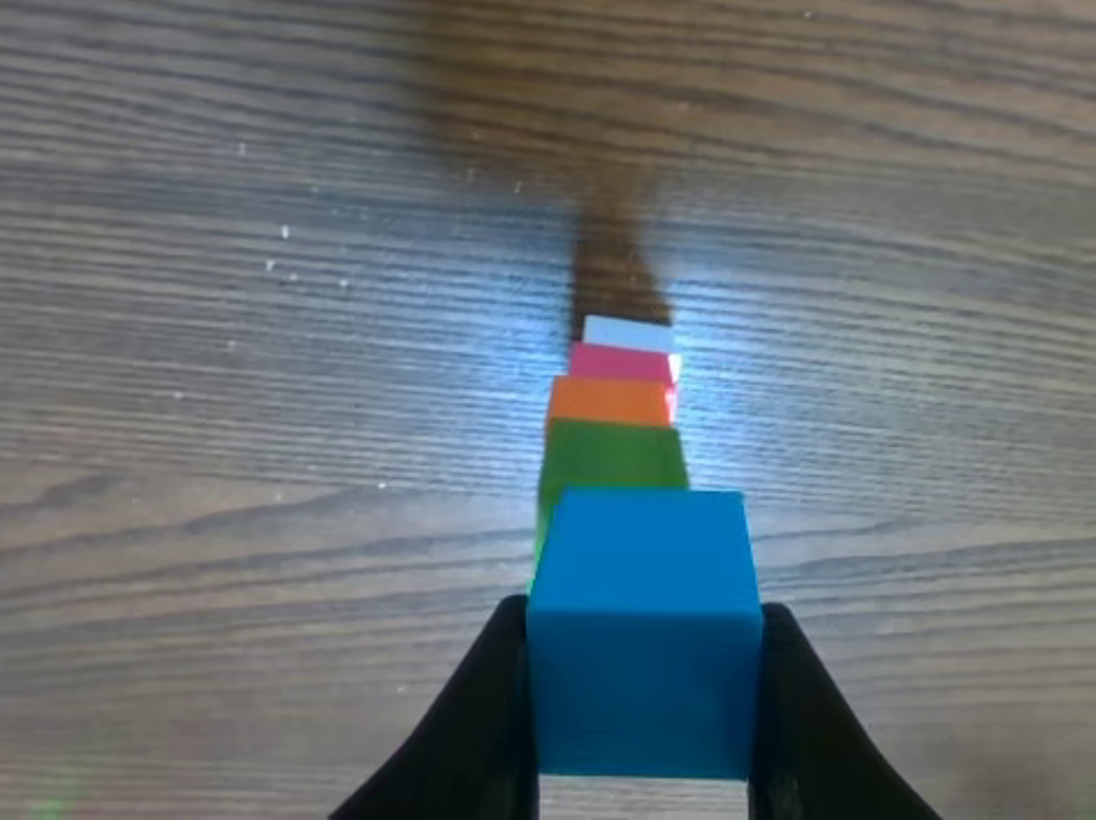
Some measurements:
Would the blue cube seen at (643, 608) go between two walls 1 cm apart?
No.
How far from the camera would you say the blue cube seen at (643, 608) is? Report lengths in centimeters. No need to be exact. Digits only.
8
